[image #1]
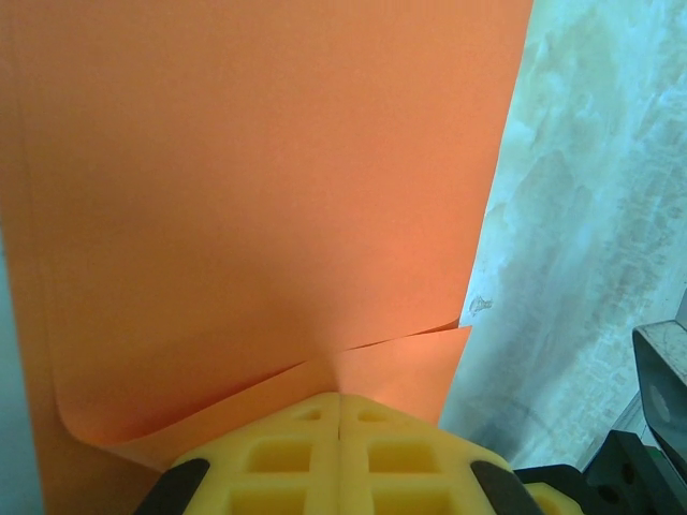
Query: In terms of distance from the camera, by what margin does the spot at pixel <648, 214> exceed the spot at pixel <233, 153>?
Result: Roughly 17.2 centimetres.
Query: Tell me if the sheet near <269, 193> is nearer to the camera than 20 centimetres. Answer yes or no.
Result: Yes.
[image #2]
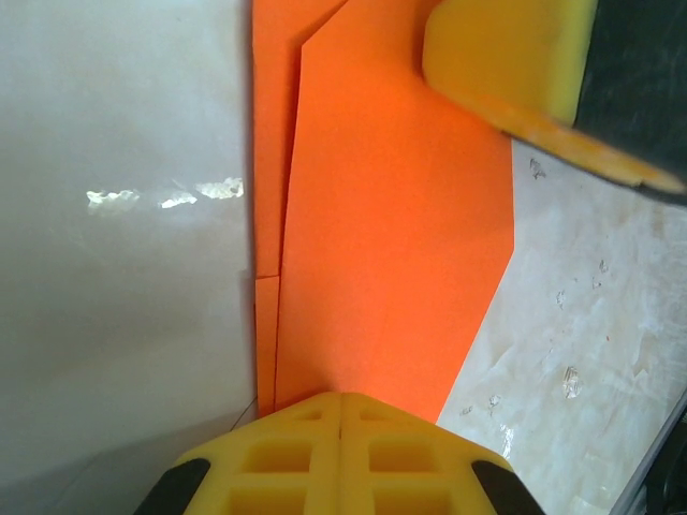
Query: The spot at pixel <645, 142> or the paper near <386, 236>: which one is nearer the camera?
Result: The spot at pixel <645, 142>.
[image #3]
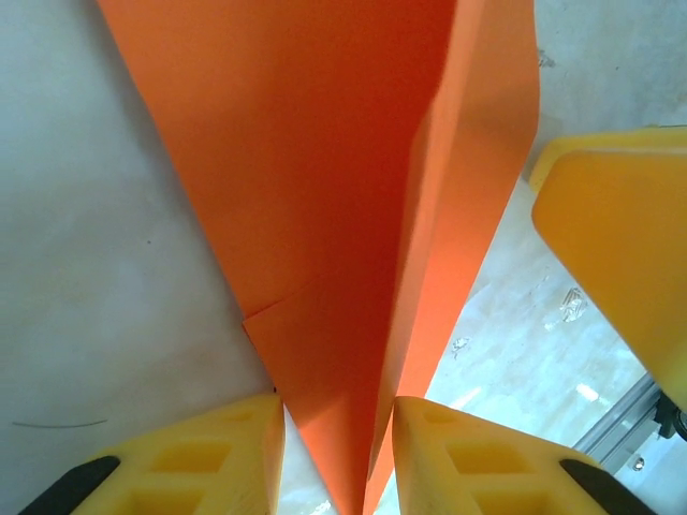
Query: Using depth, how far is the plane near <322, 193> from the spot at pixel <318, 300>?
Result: Roughly 2.2 centimetres.
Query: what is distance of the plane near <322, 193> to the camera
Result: Roughly 7.9 centimetres.
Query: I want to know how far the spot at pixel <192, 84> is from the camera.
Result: Roughly 6.4 centimetres.
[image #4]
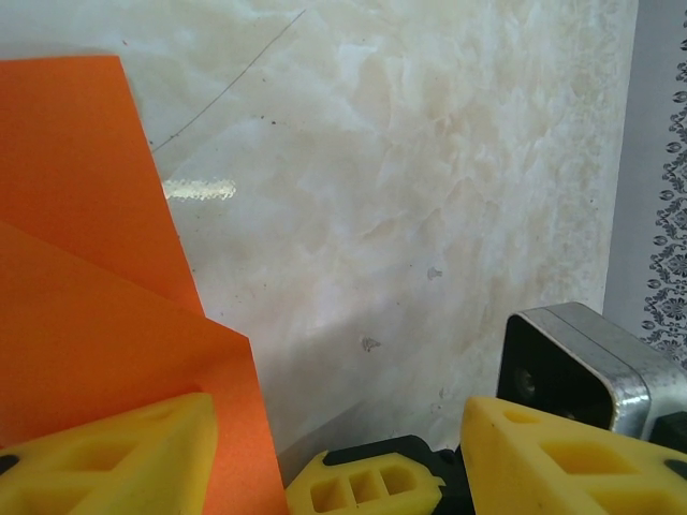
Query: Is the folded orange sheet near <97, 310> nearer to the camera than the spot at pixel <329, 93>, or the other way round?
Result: The folded orange sheet near <97, 310>.
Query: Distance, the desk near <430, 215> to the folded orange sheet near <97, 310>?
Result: Roughly 14.9 centimetres.
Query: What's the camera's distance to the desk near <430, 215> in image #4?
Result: Roughly 19.5 centimetres.
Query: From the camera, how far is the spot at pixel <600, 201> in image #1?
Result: Roughly 17.4 centimetres.
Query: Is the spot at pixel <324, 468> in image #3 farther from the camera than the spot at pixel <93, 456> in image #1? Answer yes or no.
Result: Yes.
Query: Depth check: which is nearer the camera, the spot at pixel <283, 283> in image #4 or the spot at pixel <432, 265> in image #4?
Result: The spot at pixel <283, 283> in image #4.
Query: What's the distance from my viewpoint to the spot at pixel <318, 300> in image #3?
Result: Roughly 8.6 centimetres.
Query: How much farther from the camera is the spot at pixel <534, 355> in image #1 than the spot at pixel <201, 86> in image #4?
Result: 7.1 centimetres.
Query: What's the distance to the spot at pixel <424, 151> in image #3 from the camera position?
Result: Roughly 8.8 centimetres.
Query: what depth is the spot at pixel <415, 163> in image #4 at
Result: Roughly 18.0 centimetres.
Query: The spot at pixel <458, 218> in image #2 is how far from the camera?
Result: Roughly 11.6 centimetres.
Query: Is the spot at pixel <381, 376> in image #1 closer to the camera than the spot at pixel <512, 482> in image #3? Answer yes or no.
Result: No.
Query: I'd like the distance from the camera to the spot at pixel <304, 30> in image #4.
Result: Roughly 12.7 centimetres.
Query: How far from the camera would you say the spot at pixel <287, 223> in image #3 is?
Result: Roughly 7.8 centimetres.
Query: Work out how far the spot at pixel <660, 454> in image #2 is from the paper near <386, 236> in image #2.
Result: Roughly 32.3 centimetres.
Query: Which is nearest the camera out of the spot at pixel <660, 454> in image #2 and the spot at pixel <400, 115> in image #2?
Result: The spot at pixel <400, 115> in image #2.
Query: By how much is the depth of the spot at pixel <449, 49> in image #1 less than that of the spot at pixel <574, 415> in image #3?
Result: 12.1 centimetres.
